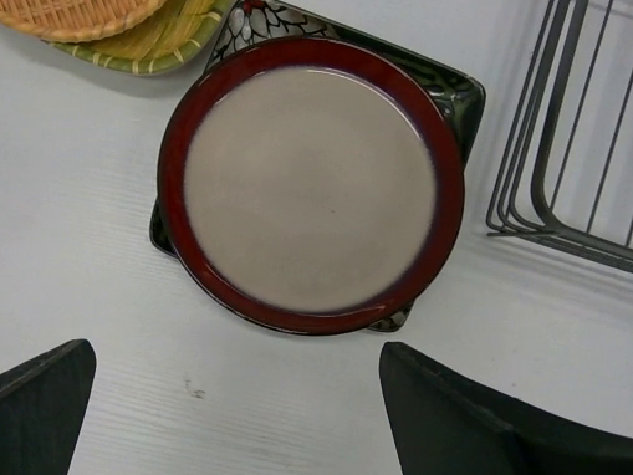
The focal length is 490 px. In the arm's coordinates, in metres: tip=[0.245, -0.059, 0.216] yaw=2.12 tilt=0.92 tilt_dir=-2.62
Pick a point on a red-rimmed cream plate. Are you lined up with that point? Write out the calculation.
Red-rimmed cream plate: pixel (312, 182)
Where the gripper would land if it went straight down: (236, 327)
Gap right in the picture ≈ 0.052 m
Gap up in the picture ≈ 0.100 m
Picture right, in the arm's axes = (cos(yaw), sin(yaw)) = (cos(2.12), sin(2.12)) = (-0.522, 0.853)
Picture up, in the arm's axes = (-sin(yaw), cos(yaw)) = (-0.853, -0.522)
Move = gap right × picture right + gap up × picture up = 0.052 × (-0.522, 0.853) + 0.100 × (-0.853, -0.522) = (-0.112, -0.008) m
New position = tip + move = (0.245, -0.059) + (-0.112, -0.008) = (0.133, -0.067) m
Length of the move = √((-0.112)² + (-0.008)²) = 0.112 m
Lined up (within 0.02 m)? 0.112 ≥ 0.02, so no
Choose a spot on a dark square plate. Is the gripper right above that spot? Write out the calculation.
Dark square plate: pixel (459, 93)
Where the gripper would land if it went straight down: (236, 327)
Gap right in the picture ≈ 0.153 m
Gap up in the picture ≈ 0.164 m
Picture right, in the arm's axes = (cos(yaw), sin(yaw)) = (cos(2.12), sin(2.12)) = (-0.522, 0.853)
Picture up, in the arm's axes = (-sin(yaw), cos(yaw)) = (-0.853, -0.522)
Move = gap right × picture right + gap up × picture up = 0.153 × (-0.522, 0.853) + 0.164 × (-0.853, -0.522) = (-0.220, 0.045) m
New position = tip + move = (0.245, -0.059) + (-0.220, 0.045) = (0.025, -0.014) m
Length of the move = √((-0.220)² + 0.045²) = 0.225 m
Lined up (within 0.02 m)? 0.225 ≥ 0.02, so no
